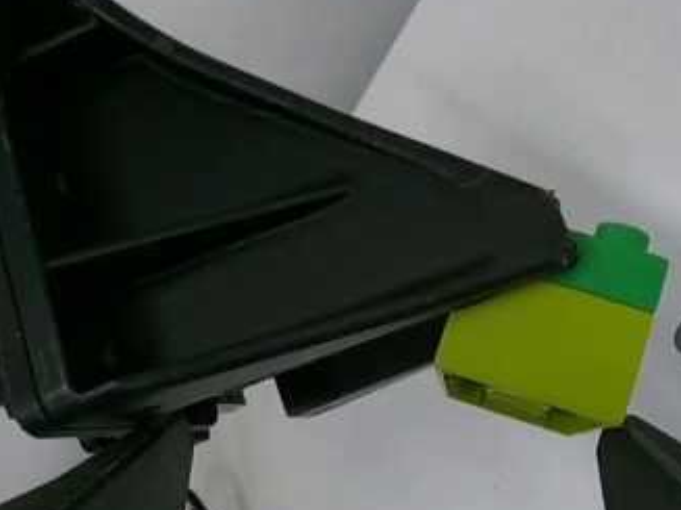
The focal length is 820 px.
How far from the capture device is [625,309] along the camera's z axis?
12.7cm

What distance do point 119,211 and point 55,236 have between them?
1.2cm

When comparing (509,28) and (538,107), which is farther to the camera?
(509,28)

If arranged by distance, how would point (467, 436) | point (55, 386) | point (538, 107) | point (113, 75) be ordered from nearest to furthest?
point (55, 386) < point (113, 75) < point (467, 436) < point (538, 107)

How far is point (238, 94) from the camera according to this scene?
0.452ft

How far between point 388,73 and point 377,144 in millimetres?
502

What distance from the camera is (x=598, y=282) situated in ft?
0.42

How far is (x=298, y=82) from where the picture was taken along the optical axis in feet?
2.34

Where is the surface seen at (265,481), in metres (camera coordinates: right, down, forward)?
(-0.053, 0.163, 0.584)

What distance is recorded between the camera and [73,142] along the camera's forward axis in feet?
0.47

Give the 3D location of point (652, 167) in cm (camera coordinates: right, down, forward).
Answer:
(15.5, -4.3, 39.8)

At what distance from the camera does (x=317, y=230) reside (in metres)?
0.13

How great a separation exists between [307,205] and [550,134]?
35.9 cm

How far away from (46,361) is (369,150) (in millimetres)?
59

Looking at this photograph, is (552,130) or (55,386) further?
(552,130)

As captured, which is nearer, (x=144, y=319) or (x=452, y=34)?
(x=144, y=319)

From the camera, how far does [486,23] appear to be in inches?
21.36

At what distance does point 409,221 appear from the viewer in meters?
0.13

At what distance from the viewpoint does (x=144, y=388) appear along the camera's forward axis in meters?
0.12

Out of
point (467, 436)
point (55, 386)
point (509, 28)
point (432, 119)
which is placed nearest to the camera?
point (55, 386)

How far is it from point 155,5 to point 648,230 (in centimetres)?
42.1

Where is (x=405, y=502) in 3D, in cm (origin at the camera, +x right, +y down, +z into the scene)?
(3.7, 14.3, 46.4)
